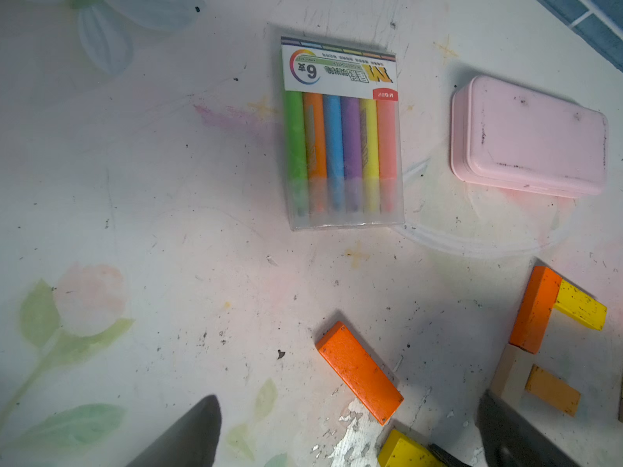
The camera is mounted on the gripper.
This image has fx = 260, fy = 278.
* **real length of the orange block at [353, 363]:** 91 mm.
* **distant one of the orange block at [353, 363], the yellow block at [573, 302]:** The yellow block.
